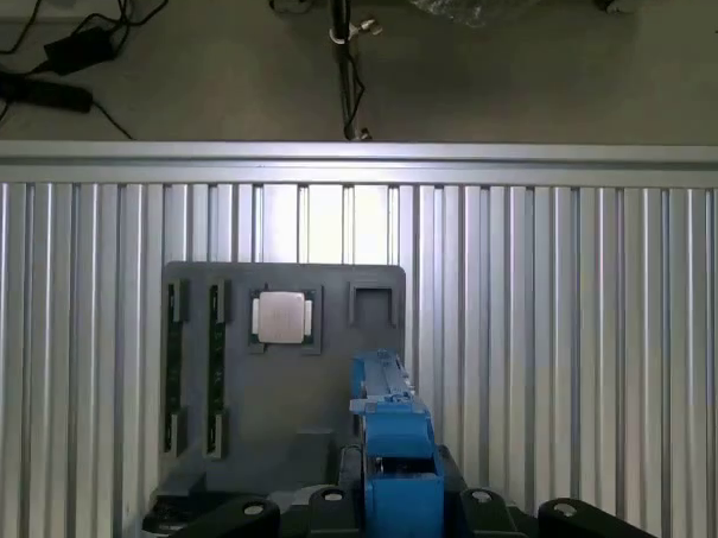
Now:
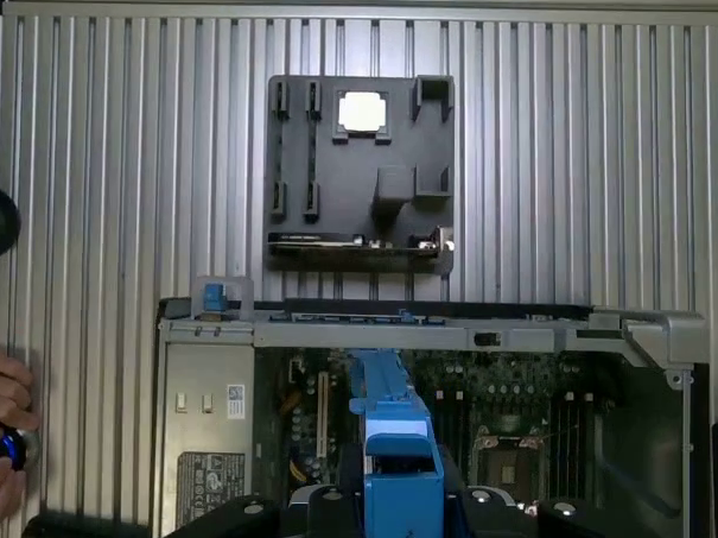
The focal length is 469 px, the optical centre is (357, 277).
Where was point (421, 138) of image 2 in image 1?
[361, 339]
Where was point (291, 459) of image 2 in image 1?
out of view
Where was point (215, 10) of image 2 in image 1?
[97, 172]
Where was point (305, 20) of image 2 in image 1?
[213, 185]
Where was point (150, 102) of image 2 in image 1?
[14, 294]
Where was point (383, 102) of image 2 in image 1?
[310, 304]
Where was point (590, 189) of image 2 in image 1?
[580, 405]
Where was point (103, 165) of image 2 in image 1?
out of view
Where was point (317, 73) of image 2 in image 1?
[228, 255]
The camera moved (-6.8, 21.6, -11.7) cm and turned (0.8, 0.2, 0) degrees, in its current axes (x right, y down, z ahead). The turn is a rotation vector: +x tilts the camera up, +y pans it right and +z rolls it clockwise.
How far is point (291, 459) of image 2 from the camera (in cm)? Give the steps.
Match in image 1: out of view, so can't triangulate
Depth by eye: about 46.8 cm
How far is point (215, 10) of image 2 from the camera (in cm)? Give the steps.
Match in image 1: (97, 172)
Lens distortion: small
Without the rotation = (97, 172) rotated by (-0.8, -0.2, 0) degrees = (96, 179)
Shift in y = 179 - 10 = 169 px
Pixels from centre = 179 - 277 = -98 px
Depth = (focal length * move down - pixels from centre * move ahead) / shift = (469 * 21.6 - (-98) * (-11.7)) / 169 = (10130.4 - 1146.6) / 169 = 8983.8 / 169 = 53.2 cm
